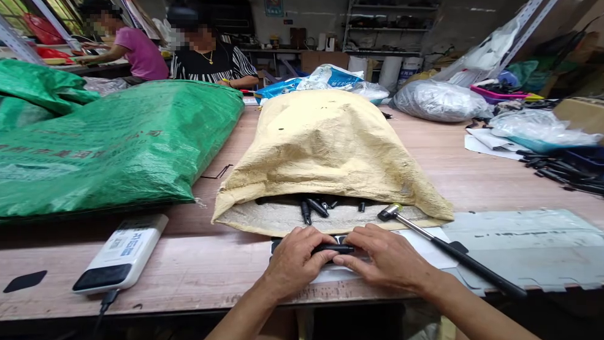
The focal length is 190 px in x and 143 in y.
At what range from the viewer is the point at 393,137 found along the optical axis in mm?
434

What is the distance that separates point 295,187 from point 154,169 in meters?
0.259

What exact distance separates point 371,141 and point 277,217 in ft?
1.044

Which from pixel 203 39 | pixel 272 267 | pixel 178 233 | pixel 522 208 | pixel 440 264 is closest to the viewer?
pixel 272 267

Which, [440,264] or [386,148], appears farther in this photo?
[386,148]

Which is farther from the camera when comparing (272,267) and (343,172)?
(343,172)

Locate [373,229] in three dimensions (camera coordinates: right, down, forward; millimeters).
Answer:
(122, 134, 328)

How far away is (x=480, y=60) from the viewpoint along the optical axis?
37.02 inches

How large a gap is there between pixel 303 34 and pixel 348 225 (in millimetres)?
4391

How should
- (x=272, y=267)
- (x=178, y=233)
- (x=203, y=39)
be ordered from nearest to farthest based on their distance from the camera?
1. (x=272, y=267)
2. (x=178, y=233)
3. (x=203, y=39)

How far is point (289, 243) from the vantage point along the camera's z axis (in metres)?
0.310

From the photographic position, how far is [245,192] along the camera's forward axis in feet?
1.230

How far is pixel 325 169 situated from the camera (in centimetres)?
43.3

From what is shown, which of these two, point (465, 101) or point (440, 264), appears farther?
point (465, 101)

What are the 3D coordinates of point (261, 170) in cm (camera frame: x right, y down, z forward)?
(-8.2, 0.0, 40.2)

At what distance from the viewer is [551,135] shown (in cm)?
58.8

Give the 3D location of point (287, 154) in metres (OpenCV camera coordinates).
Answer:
(-0.031, -0.045, 0.410)

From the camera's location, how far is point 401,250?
0.274m

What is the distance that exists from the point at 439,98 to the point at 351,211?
82.3 centimetres

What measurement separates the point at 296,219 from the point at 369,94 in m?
0.935

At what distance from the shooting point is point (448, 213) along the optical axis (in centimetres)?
37.1

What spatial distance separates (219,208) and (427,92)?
0.996m

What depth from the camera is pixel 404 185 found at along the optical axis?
431 millimetres
